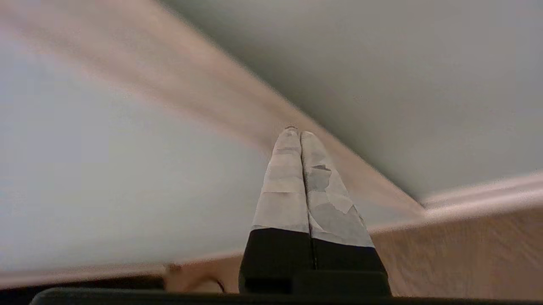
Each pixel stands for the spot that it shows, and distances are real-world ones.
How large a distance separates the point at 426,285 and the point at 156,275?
100.6 cm

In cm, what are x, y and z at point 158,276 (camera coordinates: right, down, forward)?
(-48.6, 52.3, 114.1)

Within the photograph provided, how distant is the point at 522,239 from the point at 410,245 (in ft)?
0.736

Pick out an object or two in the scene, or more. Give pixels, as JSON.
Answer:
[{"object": "light frame strip", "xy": [191, 84]}]

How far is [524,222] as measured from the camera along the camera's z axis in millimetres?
591

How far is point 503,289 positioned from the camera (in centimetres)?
57.8

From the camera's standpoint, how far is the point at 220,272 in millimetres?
978

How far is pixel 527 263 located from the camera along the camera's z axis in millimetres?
571

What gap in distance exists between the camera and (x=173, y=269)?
109.9 centimetres

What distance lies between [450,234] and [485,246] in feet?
0.224

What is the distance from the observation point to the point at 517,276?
57.2 cm

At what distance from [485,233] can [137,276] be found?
3.944 feet

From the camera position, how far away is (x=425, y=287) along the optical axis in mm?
650

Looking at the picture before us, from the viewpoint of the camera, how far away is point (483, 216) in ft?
2.065

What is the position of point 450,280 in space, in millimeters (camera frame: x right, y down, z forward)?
(412, 298, 629)
